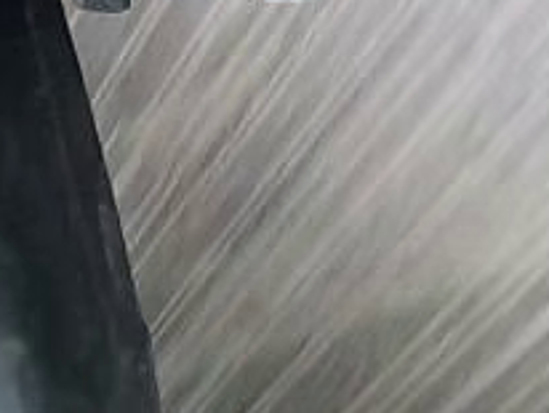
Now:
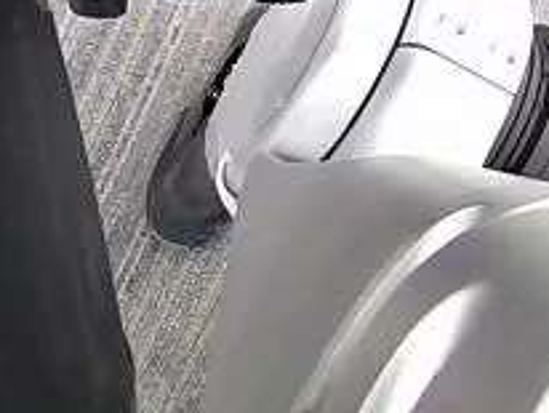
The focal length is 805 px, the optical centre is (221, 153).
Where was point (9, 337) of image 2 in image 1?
on the gripper
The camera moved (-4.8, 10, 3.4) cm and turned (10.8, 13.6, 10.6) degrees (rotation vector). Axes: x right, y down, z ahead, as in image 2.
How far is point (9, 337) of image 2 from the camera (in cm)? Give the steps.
Same point in image 1: it moves with the camera, so can't triangulate
Depth by eye ≈ 5.9 cm
